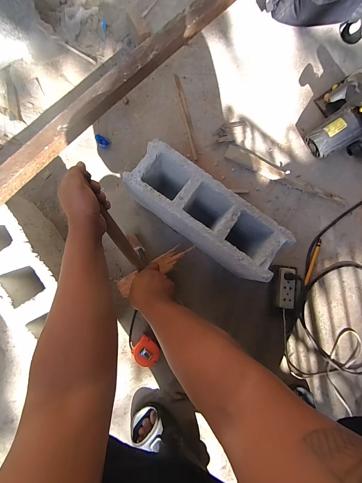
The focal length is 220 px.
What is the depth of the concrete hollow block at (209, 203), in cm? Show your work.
Edge pixels: (125, 171), (272, 276)
Actual size ≈ 46.2 cm
Size in the image = sqrt((272 - 125)^2 + (276 - 171)^2) = 181 px
Depth = focal length * actual size / size in the image = 220 * 46.2 / 181 = 56.2 cm
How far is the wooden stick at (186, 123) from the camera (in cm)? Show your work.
Edge pixels: (174, 74), (197, 161)
Actual size ≈ 28.3 cm
Size in the image = sqrt((197 - 174)^2 + (161 - 74)^2) = 90 px
Depth = focal length * actual size / size in the image = 220 * 28.3 / 90 = 69.2 cm
